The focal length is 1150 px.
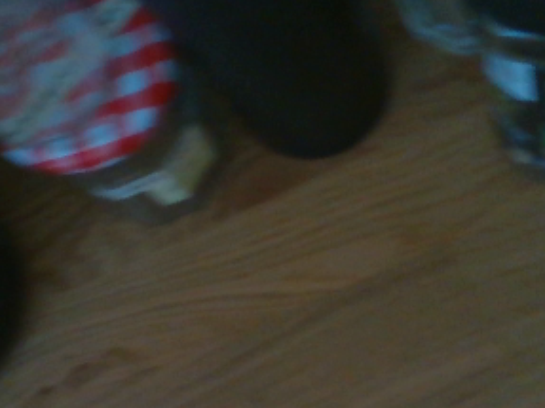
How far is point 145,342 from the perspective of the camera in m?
0.495

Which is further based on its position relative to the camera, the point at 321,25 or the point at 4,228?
the point at 4,228

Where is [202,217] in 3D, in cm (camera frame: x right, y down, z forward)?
(-3.1, 0.6, 50.5)

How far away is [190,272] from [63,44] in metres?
0.132

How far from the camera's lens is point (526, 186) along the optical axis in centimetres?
47.2

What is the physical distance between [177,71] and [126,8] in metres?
0.031

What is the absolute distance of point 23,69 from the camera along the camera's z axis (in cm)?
39.7

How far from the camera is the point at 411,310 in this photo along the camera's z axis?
0.469 meters

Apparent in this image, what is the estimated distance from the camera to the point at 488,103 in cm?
49.0

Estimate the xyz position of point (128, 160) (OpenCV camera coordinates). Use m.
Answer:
(-0.055, -0.017, 0.442)

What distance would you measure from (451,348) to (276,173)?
10.7cm

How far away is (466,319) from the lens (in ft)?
1.513

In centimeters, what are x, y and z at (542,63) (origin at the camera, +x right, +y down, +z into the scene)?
(8.1, -4.2, 35.6)

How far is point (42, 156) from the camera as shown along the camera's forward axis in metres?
0.434

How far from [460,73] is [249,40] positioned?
142mm

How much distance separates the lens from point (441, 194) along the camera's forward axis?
0.480 metres

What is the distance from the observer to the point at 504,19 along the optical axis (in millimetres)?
338

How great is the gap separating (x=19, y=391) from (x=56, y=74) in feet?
0.539

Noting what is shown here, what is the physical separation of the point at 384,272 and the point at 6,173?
0.608 ft
